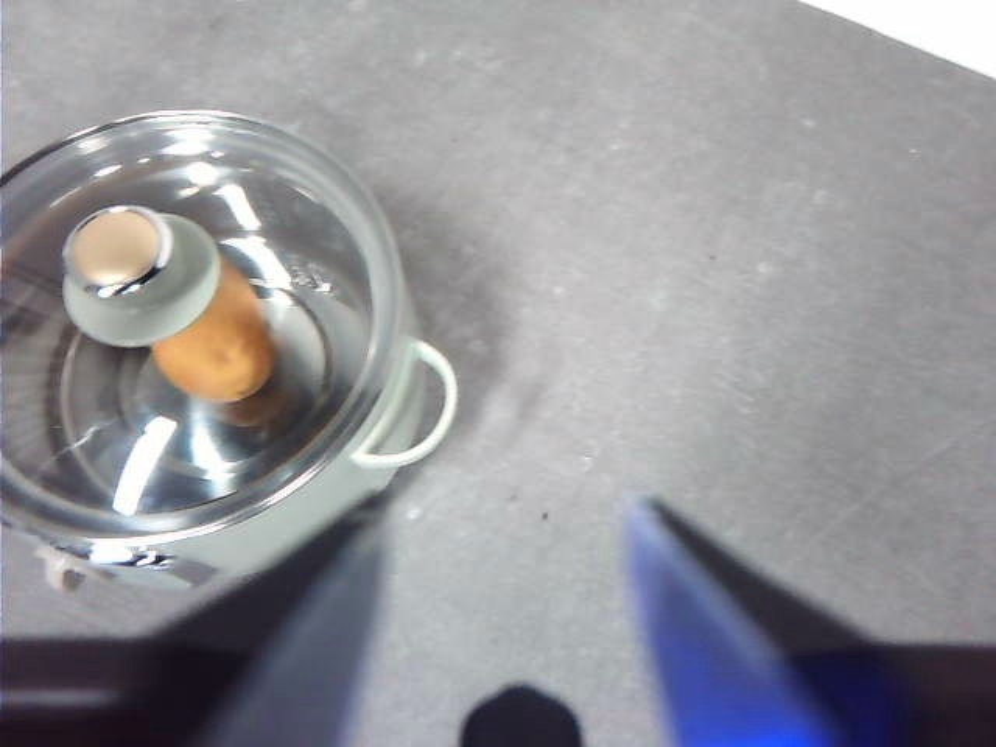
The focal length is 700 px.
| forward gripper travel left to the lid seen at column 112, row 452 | 25.3 centimeters |
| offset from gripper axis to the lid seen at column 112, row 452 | 23.2 centimeters left; 12.1 centimeters down |
